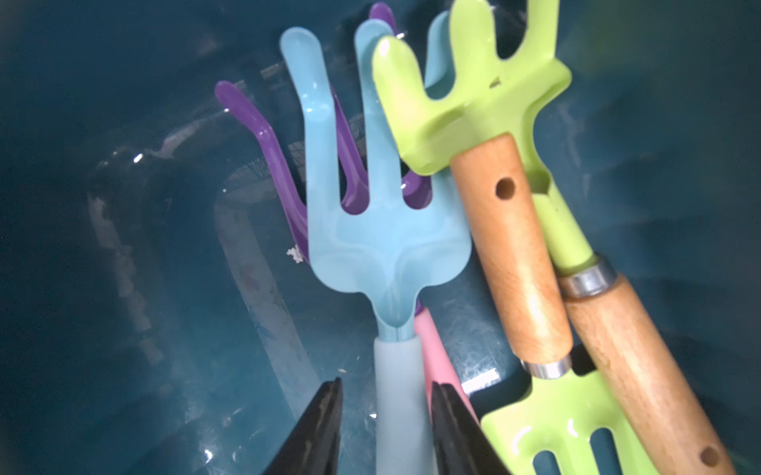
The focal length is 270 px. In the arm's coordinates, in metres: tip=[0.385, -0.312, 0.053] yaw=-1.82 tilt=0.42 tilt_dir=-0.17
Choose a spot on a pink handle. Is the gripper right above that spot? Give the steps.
Pink handle: at (437, 365)
Spot straight below the gripper: (384, 392)
Offset right in the picture ≈ 0.021 m
Offset up in the picture ≈ 0.001 m
Picture right, in the arm's axes = (cos(yaw), sin(yaw)) = (cos(-1.82), sin(-1.82)) = (-0.247, -0.969)
Picture up, in the arm's axes = (-sin(yaw), cos(yaw)) = (0.969, -0.247)
Move = offset right × picture right + offset up × picture up = 0.021 × (-0.247, -0.969) + 0.001 × (0.969, -0.247) = (-0.004, -0.021) m
Target = tip + move = (0.385, -0.312) + (-0.004, -0.021) = (0.381, -0.333) m
Length of the move = √((-0.004)² + (-0.021)²) = 0.021 m
Lined up (within 0.02 m)? 0.021 ≥ 0.02, so no
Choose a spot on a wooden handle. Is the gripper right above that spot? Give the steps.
Wooden handle: at (487, 169)
Spot straight below the gripper: (384, 392)
Offset right in the picture ≈ 0.033 m
Offset up in the picture ≈ 0.072 m
Picture right, in the arm's axes = (cos(yaw), sin(yaw)) = (cos(-1.82), sin(-1.82)) = (-0.247, -0.969)
Picture up, in the arm's axes = (-sin(yaw), cos(yaw)) = (0.969, -0.247)
Move = offset right × picture right + offset up × picture up = 0.033 × (-0.247, -0.969) + 0.072 × (0.969, -0.247) = (0.062, -0.050) m
Target = tip + move = (0.385, -0.312) + (0.062, -0.050) = (0.447, -0.362) m
Length of the move = √(0.062² + (-0.050)²) = 0.080 m
Lined up (within 0.02 m)? 0.080 ≥ 0.02, so no
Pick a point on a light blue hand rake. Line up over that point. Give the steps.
Light blue hand rake: at (394, 249)
Spot straight below the gripper: (384, 392)
Offset right in the picture ≈ 0.003 m
Offset up in the picture ≈ 0.047 m
Picture right, in the arm's axes = (cos(yaw), sin(yaw)) = (cos(-1.82), sin(-1.82)) = (-0.247, -0.969)
Picture up, in the arm's axes = (-sin(yaw), cos(yaw)) = (0.969, -0.247)
Move = offset right × picture right + offset up × picture up = 0.003 × (-0.247, -0.969) + 0.047 × (0.969, -0.247) = (0.045, -0.015) m
Target = tip + move = (0.385, -0.312) + (0.045, -0.015) = (0.430, -0.327) m
Length of the move = √(0.045² + (-0.015)²) = 0.047 m
Lined up already (within 0.02 m)? 0.047 ≥ 0.02, so no
